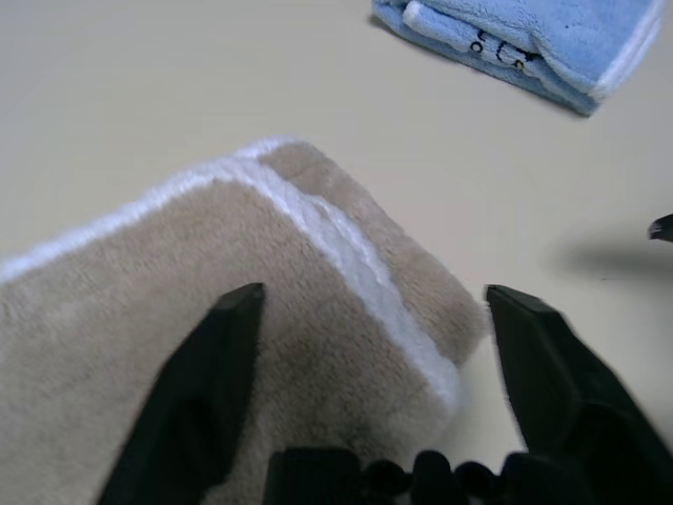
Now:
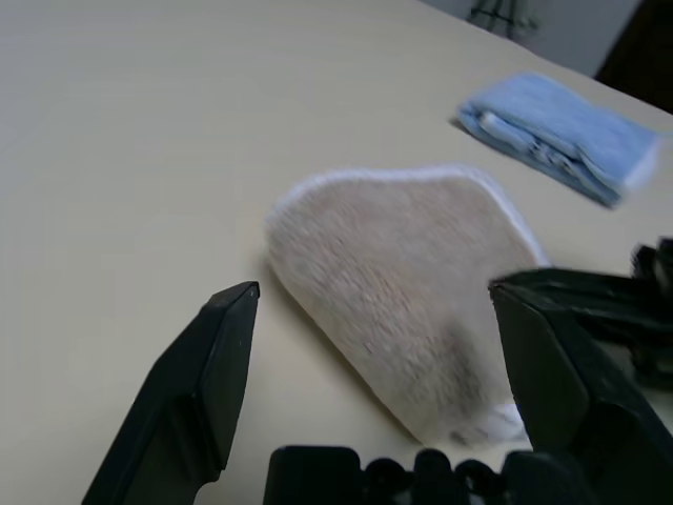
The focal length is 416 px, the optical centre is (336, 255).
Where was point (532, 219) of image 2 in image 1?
[469, 160]
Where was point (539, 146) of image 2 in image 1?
[483, 41]
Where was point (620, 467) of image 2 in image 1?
on the gripper
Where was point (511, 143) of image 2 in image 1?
[446, 42]
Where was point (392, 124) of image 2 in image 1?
[284, 43]
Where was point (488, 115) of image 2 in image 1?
[412, 5]
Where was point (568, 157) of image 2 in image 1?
[522, 51]
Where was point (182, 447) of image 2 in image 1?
on the gripper
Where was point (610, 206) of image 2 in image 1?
[584, 114]
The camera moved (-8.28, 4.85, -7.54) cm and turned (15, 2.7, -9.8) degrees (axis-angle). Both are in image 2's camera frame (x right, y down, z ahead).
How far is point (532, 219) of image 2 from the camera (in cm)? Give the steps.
Match in image 1: (469, 160)
Lens distortion: small
Corrected for the turn = (469, 160) rotated by (-15, -2.7, 9.8) degrees = (450, 292)
Parallax in x = 450 - 532 = -82 px
Pixels from centre = 450 - 336 = 114 px
Depth = (focal length * move right - pixels from centre * move ahead) / parallax = (416 * (-8.28) - 114 * (-7.54)) / (-82) = (-3444.48 - (-859.56)) / (-82) = -2584.92 / (-82) = 31.5 cm
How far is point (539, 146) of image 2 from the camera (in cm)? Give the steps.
Match in image 1: (483, 41)
Lens distortion: small
Corrected for the turn = (483, 41) rotated by (-15, -2.7, 9.8) degrees = (472, 190)
Parallax in x = 472 - 539 = -67 px
Pixels from centre = 472 - 336 = 136 px
Depth = (focal length * move right - pixels from centre * move ahead) / parallax = (416 * (-8.28) - 136 * (-7.54)) / (-67) = (-3444.48 - (-1025.44)) / (-67) = -2419.04 / (-67) = 36.1 cm
